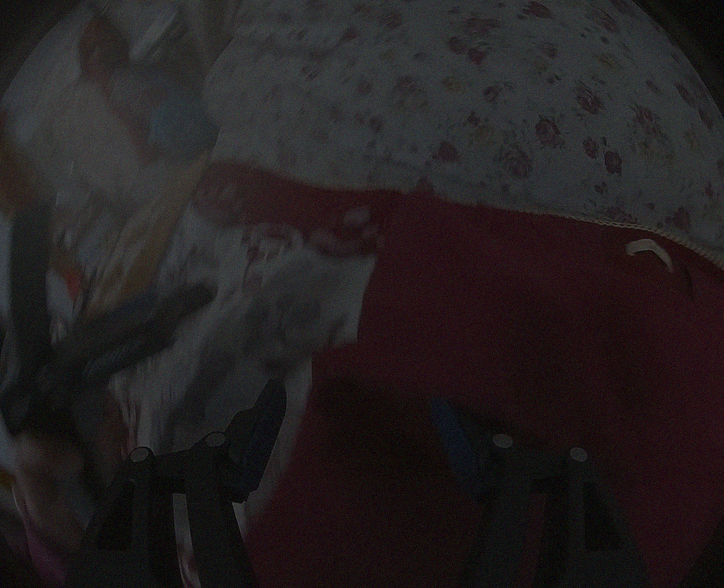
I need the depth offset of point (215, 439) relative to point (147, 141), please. Approx. -0.501m.
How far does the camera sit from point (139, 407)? Approx. 0.260m.
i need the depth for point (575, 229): Approx. 0.166m.
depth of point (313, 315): Approx. 0.211m.
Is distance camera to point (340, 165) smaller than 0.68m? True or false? True.
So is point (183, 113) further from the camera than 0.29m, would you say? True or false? True.
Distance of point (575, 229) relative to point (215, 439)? Approx. 0.261m.
